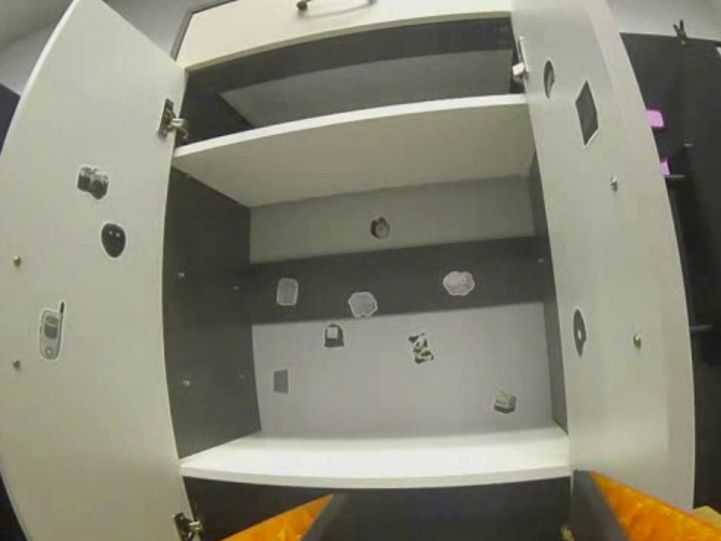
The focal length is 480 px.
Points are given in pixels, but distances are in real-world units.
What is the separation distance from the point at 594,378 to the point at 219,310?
58.4cm

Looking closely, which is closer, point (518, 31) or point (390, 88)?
point (518, 31)

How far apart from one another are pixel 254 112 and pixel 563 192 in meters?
0.606

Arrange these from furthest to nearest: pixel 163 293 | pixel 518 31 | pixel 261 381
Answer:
pixel 261 381
pixel 163 293
pixel 518 31

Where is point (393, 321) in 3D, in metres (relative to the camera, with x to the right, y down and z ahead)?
(0.055, 0.099, 0.792)

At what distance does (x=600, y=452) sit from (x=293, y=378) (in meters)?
0.600

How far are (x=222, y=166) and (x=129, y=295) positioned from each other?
0.257 metres

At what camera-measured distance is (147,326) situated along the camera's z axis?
0.537m

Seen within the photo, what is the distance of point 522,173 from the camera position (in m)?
0.752

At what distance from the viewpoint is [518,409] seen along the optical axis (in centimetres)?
71.5

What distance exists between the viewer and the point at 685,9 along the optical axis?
1.448 meters

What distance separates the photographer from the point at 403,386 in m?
0.772

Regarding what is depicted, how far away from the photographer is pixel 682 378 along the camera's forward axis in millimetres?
189

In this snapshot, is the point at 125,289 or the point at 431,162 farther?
the point at 431,162

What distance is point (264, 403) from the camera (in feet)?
2.726

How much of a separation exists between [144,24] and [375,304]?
2205mm

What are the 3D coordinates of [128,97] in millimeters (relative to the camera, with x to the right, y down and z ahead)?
(-299, -240, 497)

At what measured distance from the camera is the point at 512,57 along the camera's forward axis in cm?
62.3

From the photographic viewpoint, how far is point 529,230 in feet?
2.467

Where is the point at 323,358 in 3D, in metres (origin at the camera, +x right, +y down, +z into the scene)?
(-0.069, 0.175, 0.815)

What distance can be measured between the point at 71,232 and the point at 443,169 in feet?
1.803

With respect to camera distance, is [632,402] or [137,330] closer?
[632,402]

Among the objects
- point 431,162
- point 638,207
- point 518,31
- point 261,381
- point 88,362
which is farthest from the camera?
point 261,381
